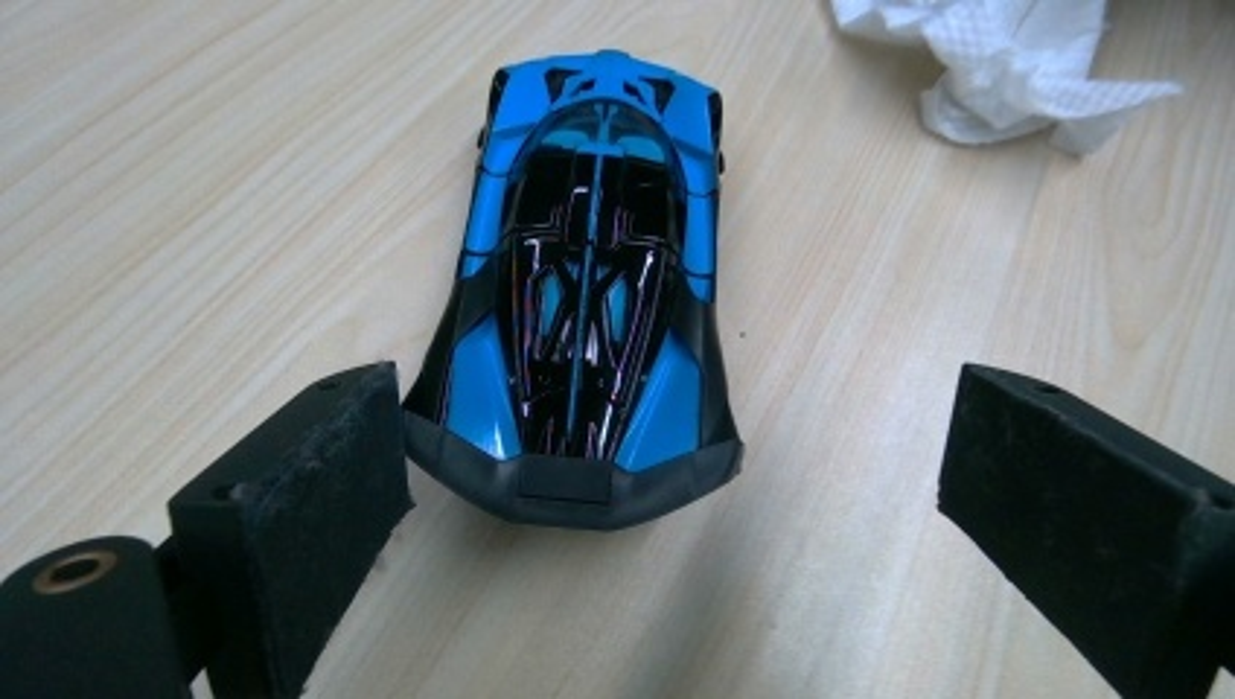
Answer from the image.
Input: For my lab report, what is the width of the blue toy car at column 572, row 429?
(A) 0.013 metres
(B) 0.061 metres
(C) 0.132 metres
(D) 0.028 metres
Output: (B)
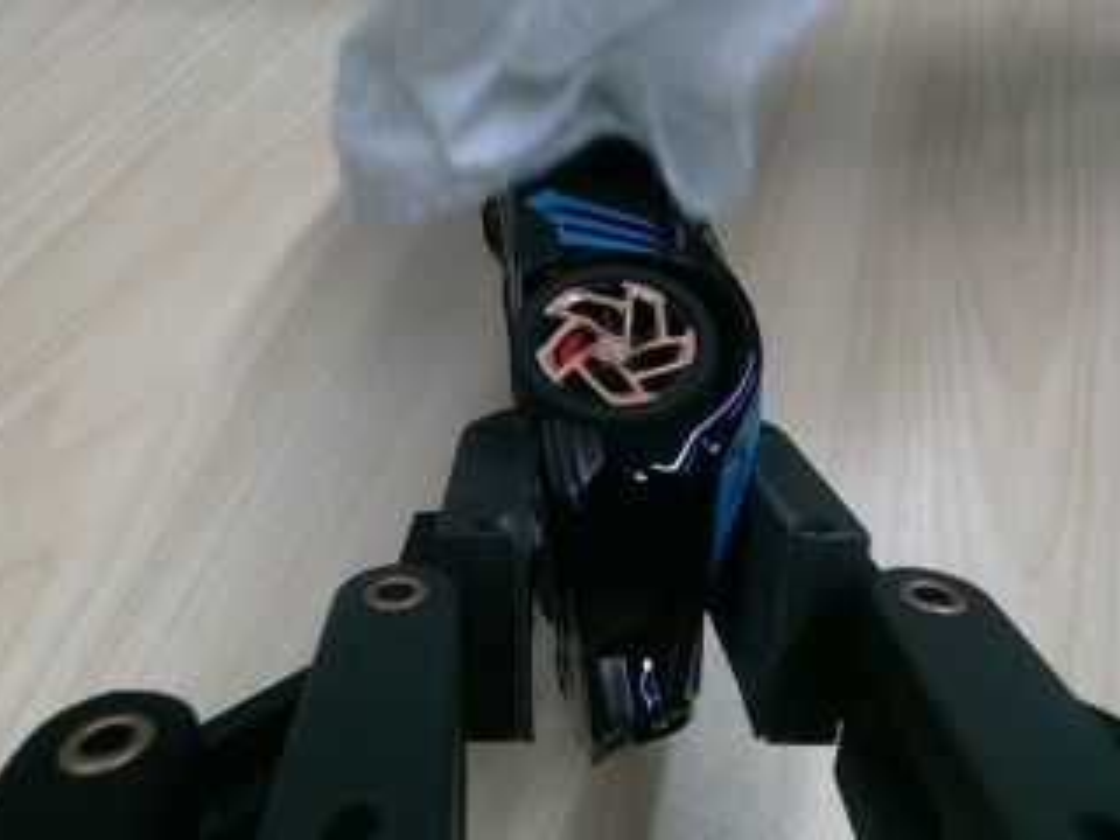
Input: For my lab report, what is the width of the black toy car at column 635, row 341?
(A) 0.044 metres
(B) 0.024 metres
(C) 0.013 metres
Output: (B)
